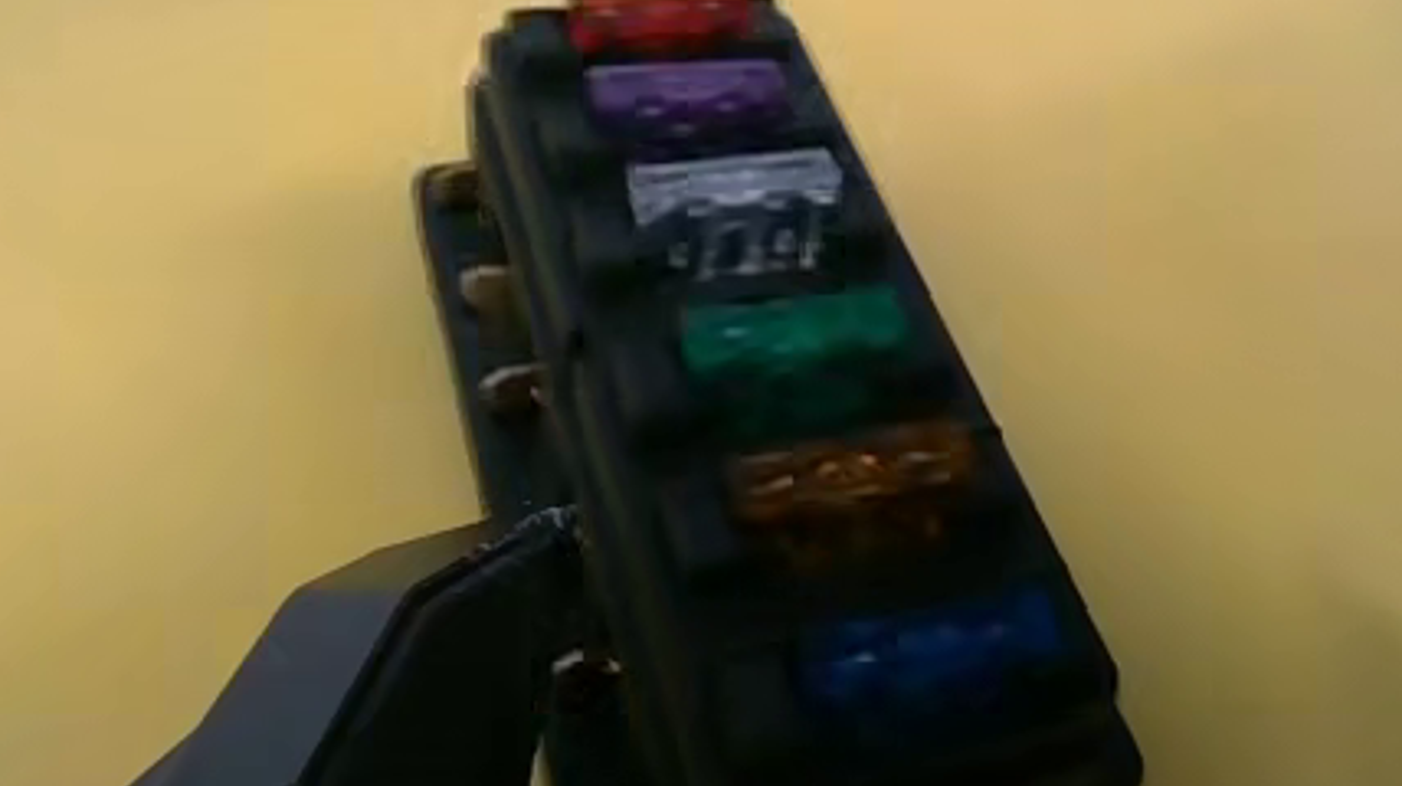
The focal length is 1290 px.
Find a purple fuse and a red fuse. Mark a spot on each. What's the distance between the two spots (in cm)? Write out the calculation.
Purple fuse: at (719, 99), depth: about 13.5 cm
Red fuse: at (653, 24), depth: about 14.3 cm
Offset in the image plane: about 1.4 cm
Depth offset = 14.3 - 13.5 = 0.8 cm
Distance = sqrt(offset in the image plane^2 + depth offset^2) = sqrt(1.4^2 + 0.8^2) = 1.6 cm
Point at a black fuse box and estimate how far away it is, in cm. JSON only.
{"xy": [836, 712], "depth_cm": 9.5}
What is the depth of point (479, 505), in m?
0.14
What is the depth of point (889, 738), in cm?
9.5
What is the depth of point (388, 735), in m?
0.07
